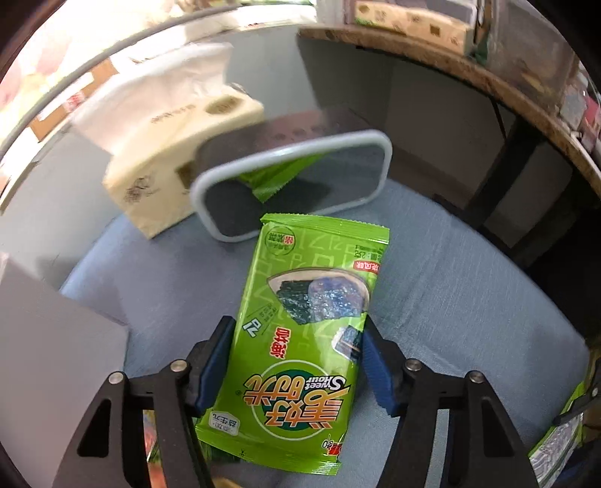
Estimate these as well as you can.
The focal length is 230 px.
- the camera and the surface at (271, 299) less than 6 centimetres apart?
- No
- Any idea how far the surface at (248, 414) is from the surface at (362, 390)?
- Roughly 7.2 centimetres.
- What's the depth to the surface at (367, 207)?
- Close to 18.9 centimetres.
